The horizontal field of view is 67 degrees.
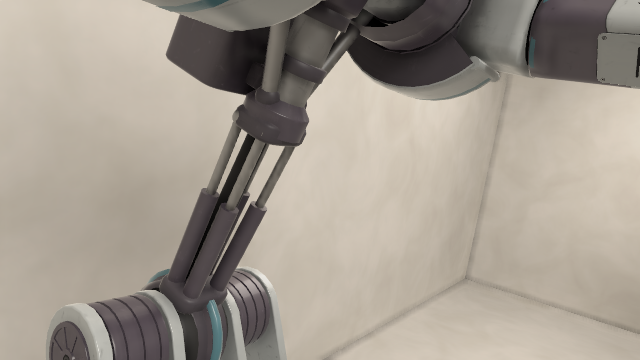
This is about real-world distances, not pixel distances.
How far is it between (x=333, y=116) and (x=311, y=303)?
0.848 m

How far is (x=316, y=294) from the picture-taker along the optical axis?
7.275 feet

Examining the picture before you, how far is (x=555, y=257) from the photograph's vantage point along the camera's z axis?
3.952m

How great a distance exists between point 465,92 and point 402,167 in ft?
6.986

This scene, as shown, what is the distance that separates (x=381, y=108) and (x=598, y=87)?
237.7 centimetres

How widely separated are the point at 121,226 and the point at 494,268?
3.631m

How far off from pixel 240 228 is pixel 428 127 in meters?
2.496

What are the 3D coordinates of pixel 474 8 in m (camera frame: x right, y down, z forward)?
(0.179, -0.199, 0.563)

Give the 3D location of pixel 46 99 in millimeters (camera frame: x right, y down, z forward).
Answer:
(-600, -177, 1063)

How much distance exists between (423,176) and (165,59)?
80.30 inches

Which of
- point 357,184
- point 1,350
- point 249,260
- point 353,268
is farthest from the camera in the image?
point 353,268

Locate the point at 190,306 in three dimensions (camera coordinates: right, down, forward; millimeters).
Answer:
(-146, 143, 548)

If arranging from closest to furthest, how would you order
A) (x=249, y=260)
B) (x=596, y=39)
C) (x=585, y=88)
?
(x=596, y=39) → (x=249, y=260) → (x=585, y=88)

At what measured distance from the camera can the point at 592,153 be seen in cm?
380.6

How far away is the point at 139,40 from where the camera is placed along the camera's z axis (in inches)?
47.99

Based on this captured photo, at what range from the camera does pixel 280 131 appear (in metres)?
0.488

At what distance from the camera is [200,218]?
53.4 centimetres

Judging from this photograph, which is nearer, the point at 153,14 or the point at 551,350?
the point at 153,14

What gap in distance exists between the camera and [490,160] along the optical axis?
4.234 metres

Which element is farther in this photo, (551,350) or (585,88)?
(585,88)

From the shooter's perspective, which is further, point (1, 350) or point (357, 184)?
point (357, 184)

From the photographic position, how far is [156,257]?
1.407m

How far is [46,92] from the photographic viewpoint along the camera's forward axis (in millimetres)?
1060
